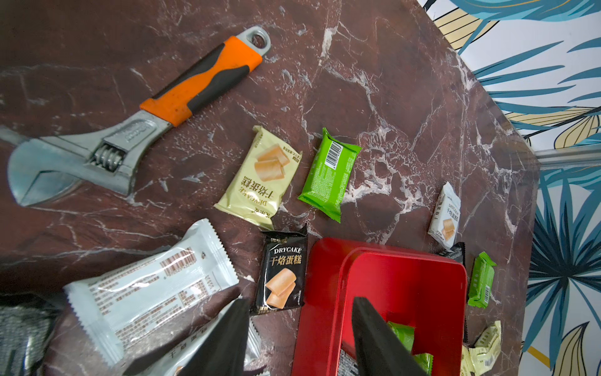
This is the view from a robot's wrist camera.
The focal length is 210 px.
Prompt: Say how far the tool tip is from the wrench at (129,129). Measure in inches. No need to be exact.
Response: 6 inches

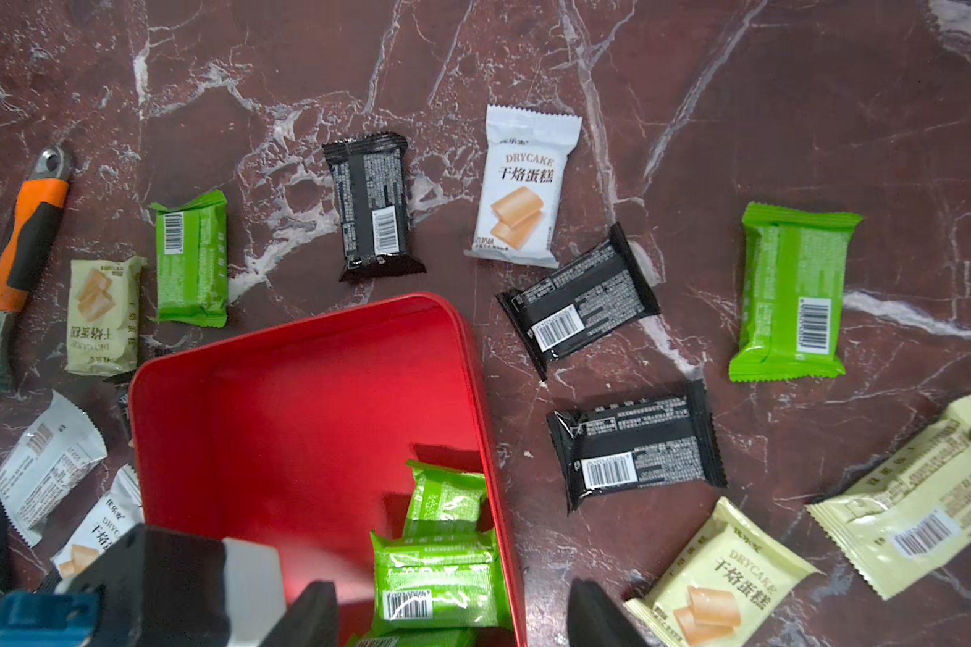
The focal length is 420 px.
Prompt: Say how far the tool tip is from the orange-handled wrench at (14,269). Measure in inches. No need to be exact.
Response: 15 inches

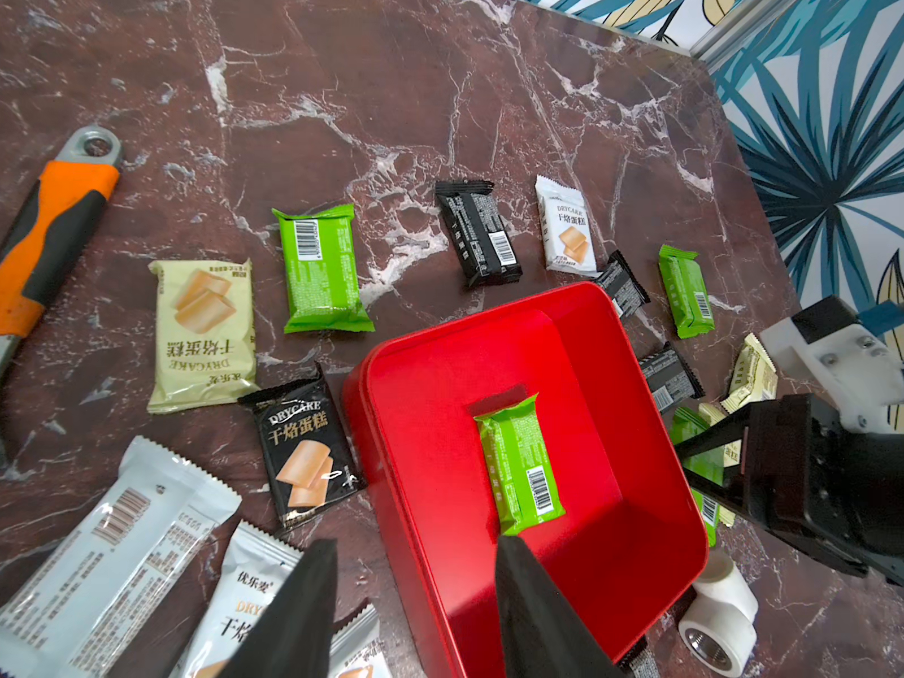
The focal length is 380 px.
Prompt: Say how far the tool tip is from the white pipe elbow. Measure in inches. No need to be exact.
Response: 12 inches

